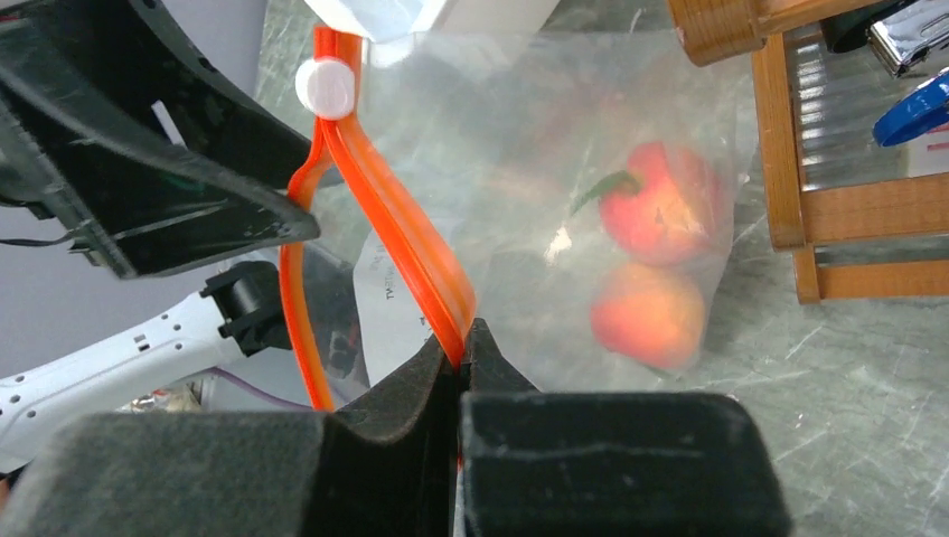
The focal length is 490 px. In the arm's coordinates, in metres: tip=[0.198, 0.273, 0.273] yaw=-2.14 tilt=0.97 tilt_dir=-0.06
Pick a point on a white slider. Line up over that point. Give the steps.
White slider: pixel (325, 87)
Going straight down, the gripper lands at: (683, 273)
Offset right in the picture ≈ -0.013 m
Offset up in the picture ≈ 0.064 m
Picture right, in the arm's axes = (cos(yaw), sin(yaw)) = (cos(-2.14), sin(-2.14)) = (-0.539, -0.842)
Picture up, in the arm's axes = (-sin(yaw), cos(yaw)) = (0.842, -0.539)
Move = offset right × picture right + offset up × picture up = -0.013 × (-0.539, -0.842) + 0.064 × (0.842, -0.539) = (0.061, -0.024) m
Target = tip + move = (0.198, 0.273) + (0.061, -0.024) = (0.259, 0.249) m
Distance to move = √(0.061² + (-0.024)²) = 0.066 m
Lined up before moving (within 0.02 m)? 0.066 ≥ 0.02, so no
